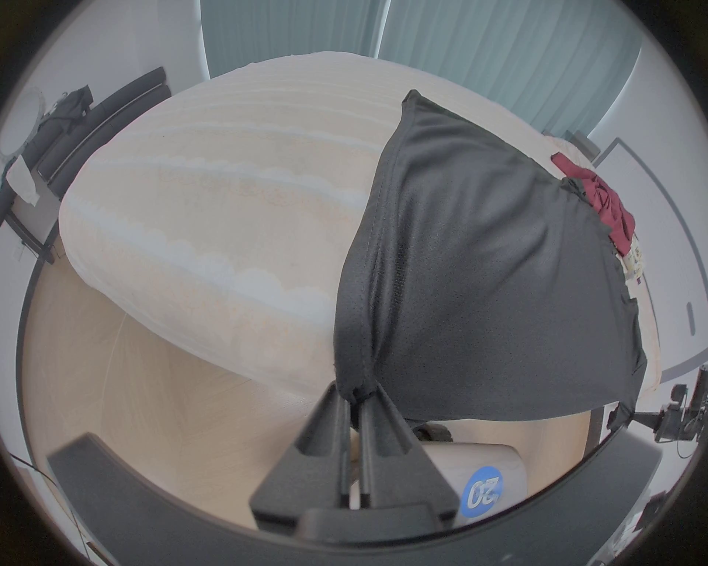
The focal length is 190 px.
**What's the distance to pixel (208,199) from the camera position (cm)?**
10.5 centimeters

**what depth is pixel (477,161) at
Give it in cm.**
16.4 centimeters

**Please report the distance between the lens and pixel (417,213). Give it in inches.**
4.7 inches

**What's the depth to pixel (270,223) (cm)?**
10.4 centimeters

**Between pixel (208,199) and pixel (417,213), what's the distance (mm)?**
143 millimeters

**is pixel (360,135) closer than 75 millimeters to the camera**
No

